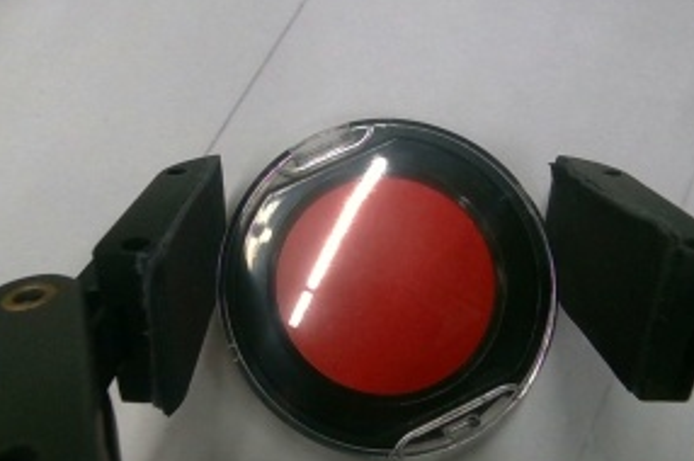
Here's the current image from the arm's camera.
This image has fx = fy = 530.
| width of the round red-centred disc in scene | 3.7 centimetres. |
| depth at the round red-centred disc | 8.9 centimetres. |
